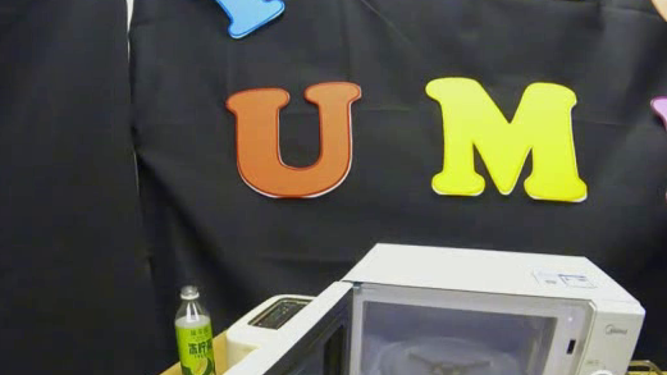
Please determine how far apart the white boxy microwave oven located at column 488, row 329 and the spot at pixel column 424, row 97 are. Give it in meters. 0.55 meters
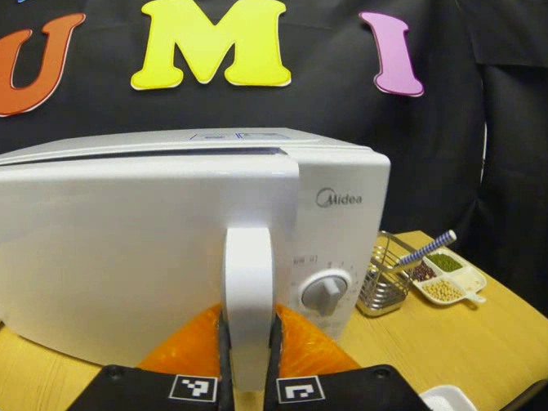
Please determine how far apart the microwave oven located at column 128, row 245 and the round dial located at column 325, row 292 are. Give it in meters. 0.14 meters
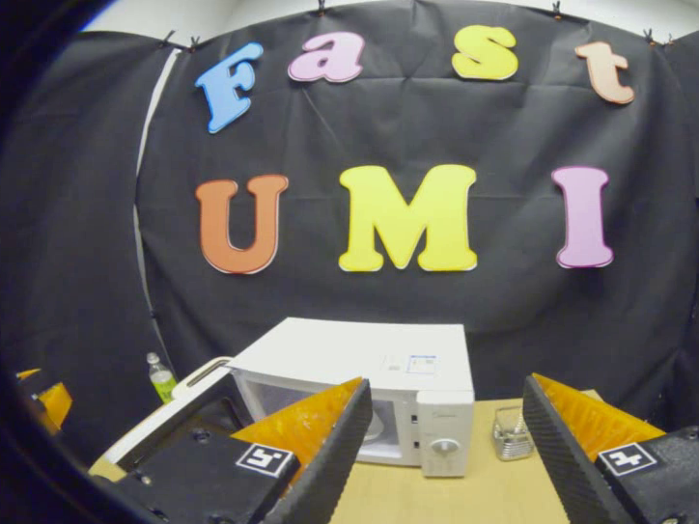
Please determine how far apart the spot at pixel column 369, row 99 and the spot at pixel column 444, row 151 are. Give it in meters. 0.27 meters
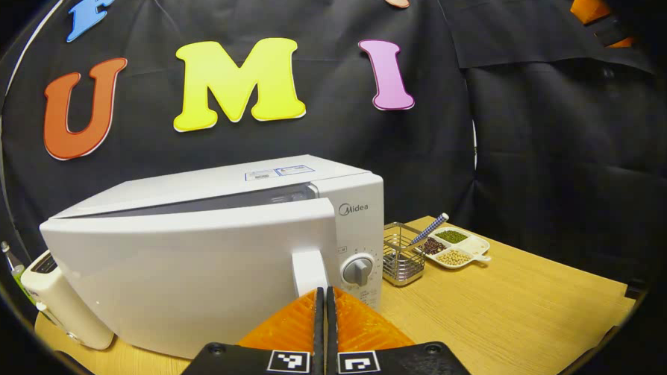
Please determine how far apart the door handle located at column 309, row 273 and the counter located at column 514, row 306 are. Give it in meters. 0.37 meters
